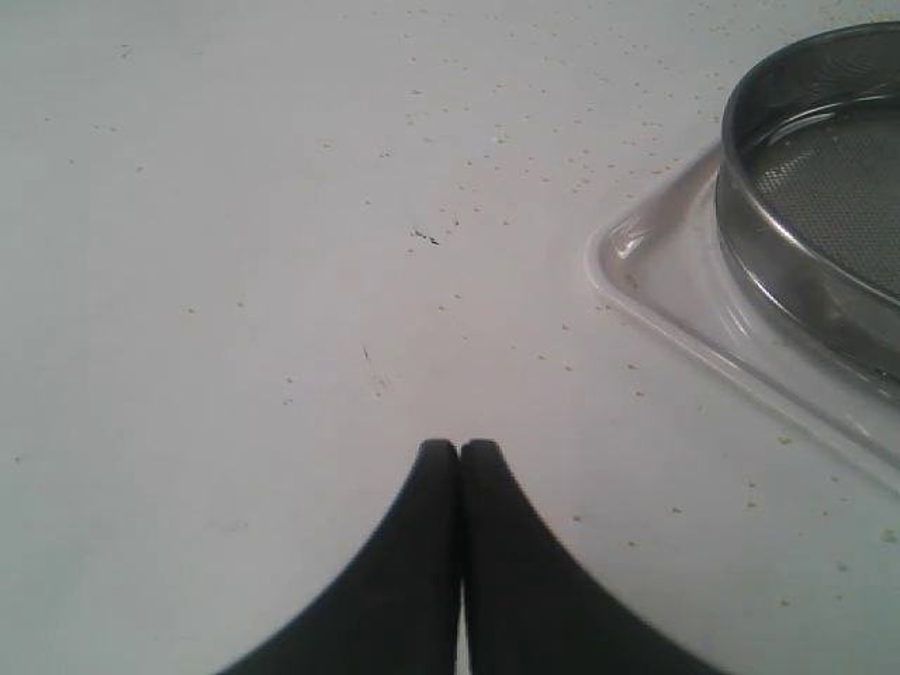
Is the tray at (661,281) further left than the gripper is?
No.
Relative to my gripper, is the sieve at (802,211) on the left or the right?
right
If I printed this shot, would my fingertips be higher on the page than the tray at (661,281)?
No.
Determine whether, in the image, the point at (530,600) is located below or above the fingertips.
In the image, the point at (530,600) is below the fingertips.
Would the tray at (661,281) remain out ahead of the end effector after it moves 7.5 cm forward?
Yes.
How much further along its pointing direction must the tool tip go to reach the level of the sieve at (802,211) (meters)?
Looks like 0.205 m.
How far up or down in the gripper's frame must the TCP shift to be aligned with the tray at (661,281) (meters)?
The gripper should go 0.021 m down.
